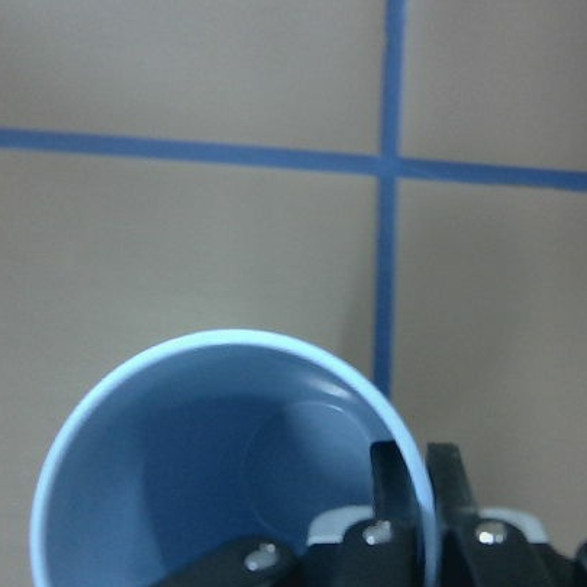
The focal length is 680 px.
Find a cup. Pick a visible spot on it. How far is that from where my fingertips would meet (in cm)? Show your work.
Where the fingertips would meet: pixel (417, 485), depth ≈ 15.9 cm
Cup: pixel (222, 435), depth ≈ 22.9 cm
Forward = object depth - fingertip depth = 22.9 - 15.9 = 7.0 cm
Right of the fingertips ≈ -6.1 cm
Down from the fingertips ≈ 0.0 cm
Straight-line distance = sqrt(forward^2 + right^2 + down^2) = sqrt(7.0^2 + (-6.1)^2 + 0.0^2) = 9.3 cm
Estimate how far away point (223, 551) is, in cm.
10.9
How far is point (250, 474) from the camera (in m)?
0.248
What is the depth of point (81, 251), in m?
0.322
